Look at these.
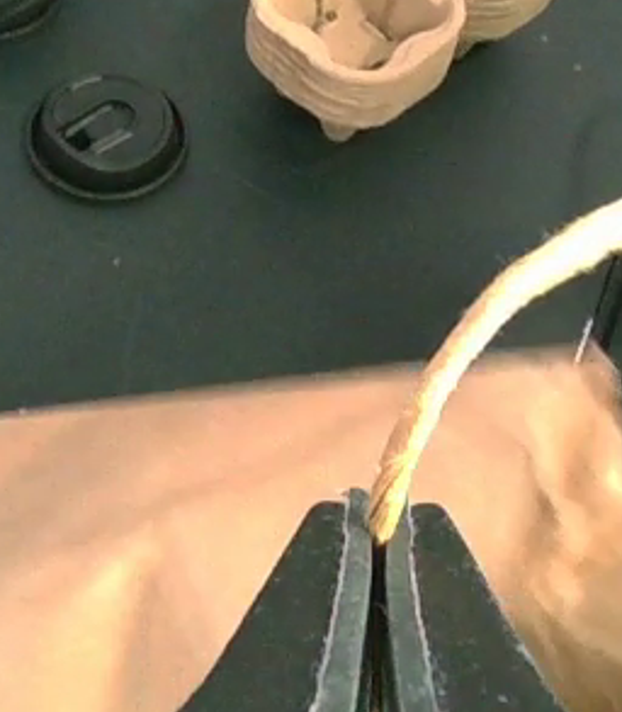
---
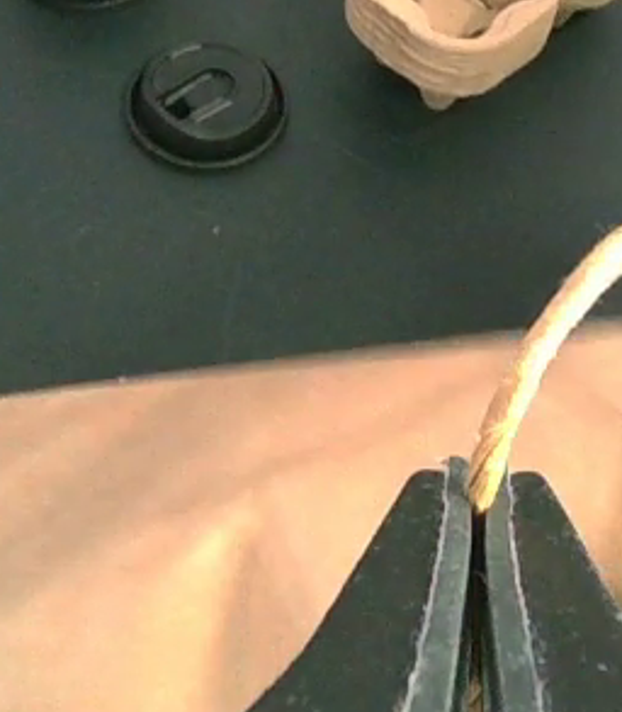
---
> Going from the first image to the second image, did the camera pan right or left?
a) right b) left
b) left
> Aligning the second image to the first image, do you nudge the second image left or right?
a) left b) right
a) left
